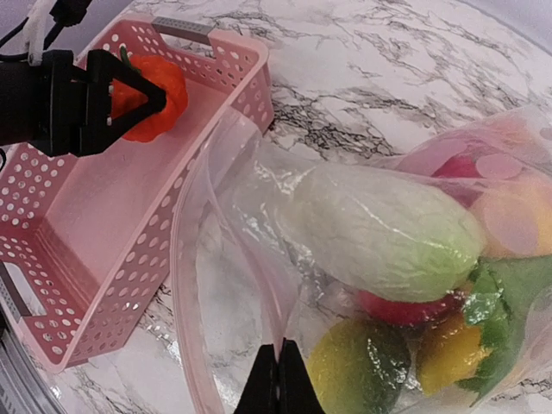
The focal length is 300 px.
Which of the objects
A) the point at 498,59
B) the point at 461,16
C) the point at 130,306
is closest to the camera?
the point at 130,306

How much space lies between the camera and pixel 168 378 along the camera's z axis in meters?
0.22

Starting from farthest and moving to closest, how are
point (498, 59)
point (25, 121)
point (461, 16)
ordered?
point (461, 16), point (498, 59), point (25, 121)

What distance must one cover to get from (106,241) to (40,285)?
8.6 centimetres

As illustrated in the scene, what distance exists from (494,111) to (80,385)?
0.52m

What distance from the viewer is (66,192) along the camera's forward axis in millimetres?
296

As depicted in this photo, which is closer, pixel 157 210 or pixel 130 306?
pixel 157 210

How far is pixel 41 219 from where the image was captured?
29.1 centimetres

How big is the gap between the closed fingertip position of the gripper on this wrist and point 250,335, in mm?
138

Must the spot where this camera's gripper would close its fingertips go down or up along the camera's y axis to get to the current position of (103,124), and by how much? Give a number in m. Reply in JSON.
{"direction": "up", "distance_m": 0.102}

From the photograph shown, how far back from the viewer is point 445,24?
0.905 ft

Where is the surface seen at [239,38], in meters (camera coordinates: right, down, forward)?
(-0.023, -0.128, 0.204)

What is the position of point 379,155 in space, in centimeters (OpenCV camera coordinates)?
(9.5, -4.2, 24.4)

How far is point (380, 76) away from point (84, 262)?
0.36 m

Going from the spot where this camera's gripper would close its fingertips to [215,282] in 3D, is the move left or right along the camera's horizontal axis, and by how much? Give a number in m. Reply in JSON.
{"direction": "left", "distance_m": 0.047}

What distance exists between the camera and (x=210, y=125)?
0.602 feet

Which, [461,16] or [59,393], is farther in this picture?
[461,16]

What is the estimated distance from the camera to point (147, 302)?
0.766ft

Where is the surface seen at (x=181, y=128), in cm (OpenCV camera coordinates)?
(-9.0, -7.7, 28.7)

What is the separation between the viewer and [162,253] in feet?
0.71

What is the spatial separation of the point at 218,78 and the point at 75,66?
0.497 ft

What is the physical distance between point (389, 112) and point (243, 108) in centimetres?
14.0

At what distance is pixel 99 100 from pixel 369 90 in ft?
0.77

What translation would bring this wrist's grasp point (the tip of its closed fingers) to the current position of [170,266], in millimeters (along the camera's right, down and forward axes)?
(-79, -4, 125)

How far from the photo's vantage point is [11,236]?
24.9cm

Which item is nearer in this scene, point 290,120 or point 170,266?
point 170,266

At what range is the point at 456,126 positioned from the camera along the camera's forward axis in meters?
0.24
